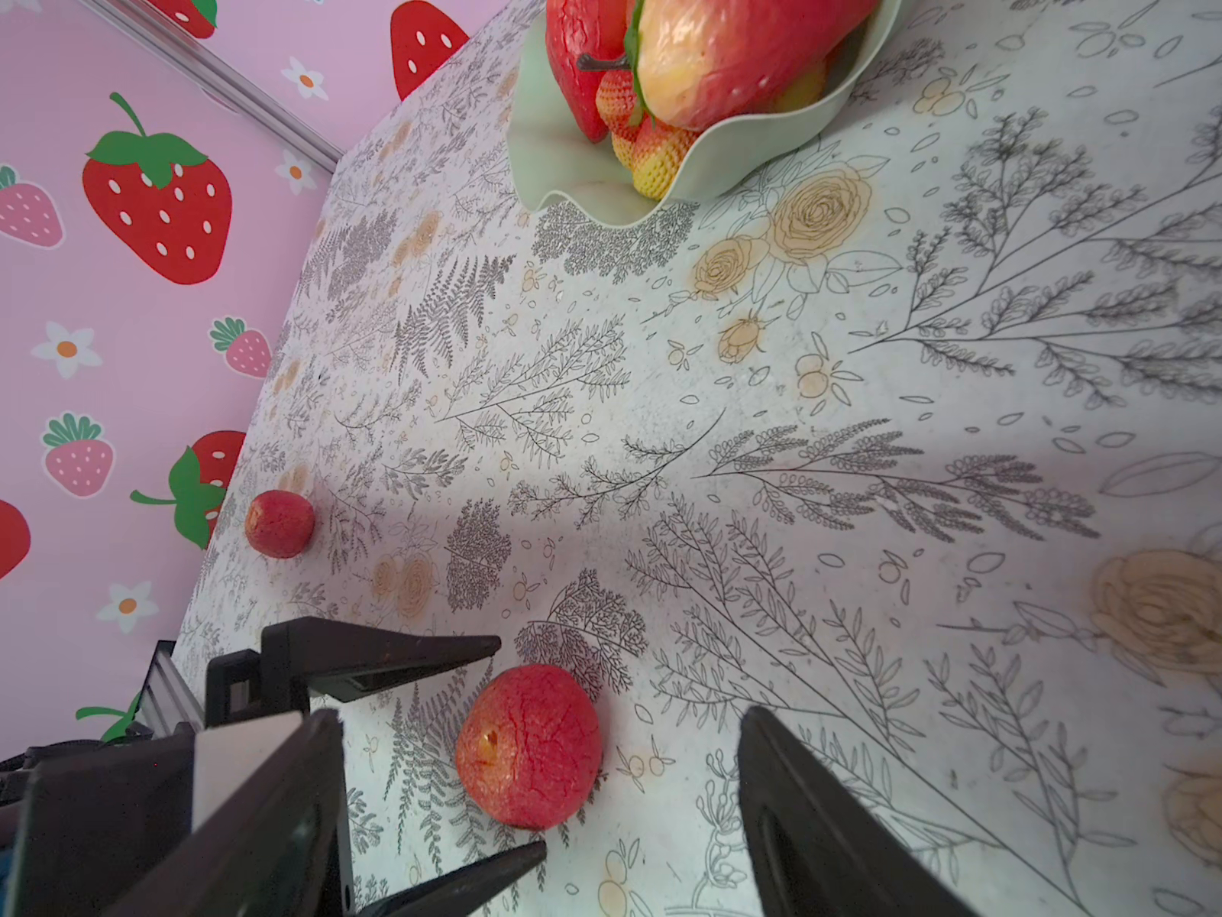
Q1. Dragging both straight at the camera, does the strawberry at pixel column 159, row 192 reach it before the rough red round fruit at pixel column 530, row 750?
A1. no

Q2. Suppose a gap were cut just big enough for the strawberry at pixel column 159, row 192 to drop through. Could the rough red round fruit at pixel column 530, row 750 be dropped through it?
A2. yes

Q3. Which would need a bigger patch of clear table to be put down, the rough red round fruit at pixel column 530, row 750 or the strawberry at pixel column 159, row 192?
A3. the strawberry

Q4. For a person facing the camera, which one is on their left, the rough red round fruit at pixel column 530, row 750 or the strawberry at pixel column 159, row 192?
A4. the rough red round fruit

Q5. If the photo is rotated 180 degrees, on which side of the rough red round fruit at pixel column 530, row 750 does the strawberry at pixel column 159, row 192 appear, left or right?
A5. right

